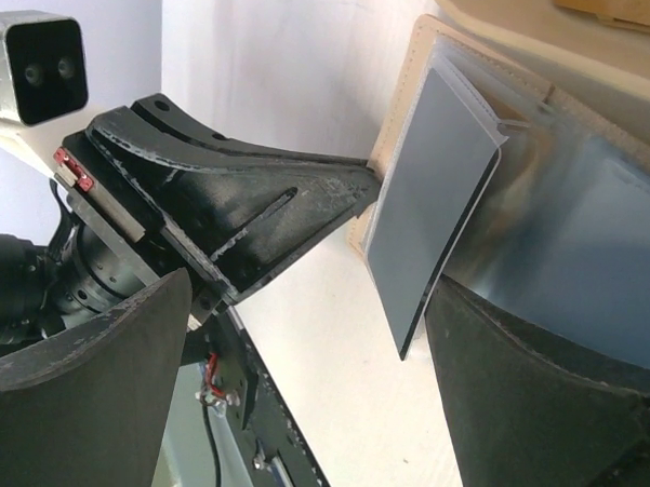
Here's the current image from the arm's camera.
<question>Which is closer to the tips of the gripper's fingers, the light blue card located at x=627, y=261 or the dark grey card located at x=438, y=175? Format: JSON</question>
<answer>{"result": "dark grey card"}</answer>
<question>Judging by depth from the camera, is the card holder located at x=400, y=89 closer or farther than the light blue card located at x=627, y=261? Format: JSON</question>
<answer>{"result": "farther"}</answer>
<question>In image coordinates, must the dark grey card located at x=438, y=175 move up or down to reach the card holder located at x=400, y=89? Format: JSON</question>
<answer>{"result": "up"}</answer>
<question>Looking at this image, is the card holder located at x=400, y=89 placed to the right or the left of the light blue card located at x=627, y=261? Format: JSON</question>
<answer>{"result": "left"}</answer>
